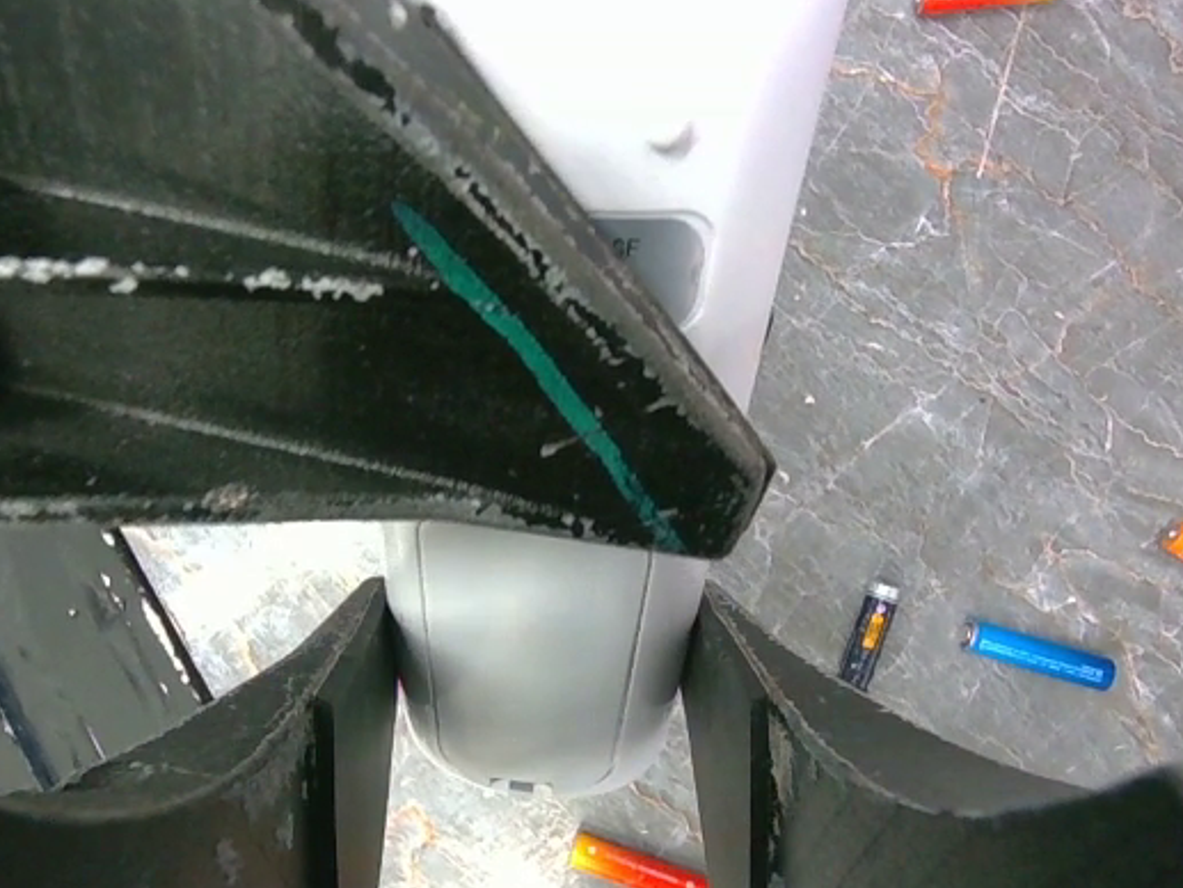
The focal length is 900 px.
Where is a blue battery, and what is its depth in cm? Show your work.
Location: (998, 644)
Opposite edges: (963, 634), (1113, 676)
Size in the image = √((1113 - 963)² + (676 - 634)²) = 156 px
Physical size ≈ 4.4 cm
Distance from the camera = focal length × physical size / size in the image = 900 × 4.4 / 156 = 25.4 cm
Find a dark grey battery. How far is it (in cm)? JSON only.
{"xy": [870, 628], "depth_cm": 26.9}
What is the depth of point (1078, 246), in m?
0.28
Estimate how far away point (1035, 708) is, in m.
0.27
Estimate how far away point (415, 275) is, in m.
0.07
